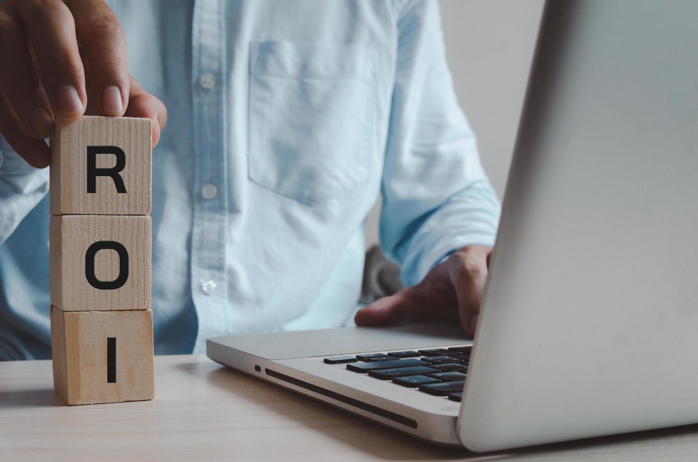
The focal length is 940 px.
How far is the wooden block near (103, 356) beyond the spot at pixel (578, 229) as seen from the camera? Roughly is fine. Answer: The wooden block near (103, 356) is 114 millimeters farther back.
How far does the laptop keyboard lie from the point of view of this shot? Roughly is fine. Answer: Roughly 429 millimeters.
What's the depth of the letter r block near (101, 166) in this frame? Roughly is fine. Answer: Looks like 430 millimeters.
How far is the laptop key near (385, 365) from the wooden block near (103, 356)? Roughly is fine. Answer: I get 131 millimeters.
What's the z-distance of the laptop key near (385, 365) from the camera? Roughly is fine. Answer: Close to 440 millimeters.
From this vantage point, how far off is the letter o block near (100, 262)? Roughly is fine. Answer: Depth: 432 millimeters.
whats closer to the camera the spot at pixel (97, 279) or the spot at pixel (680, 252) Answer: Closer: the spot at pixel (680, 252)
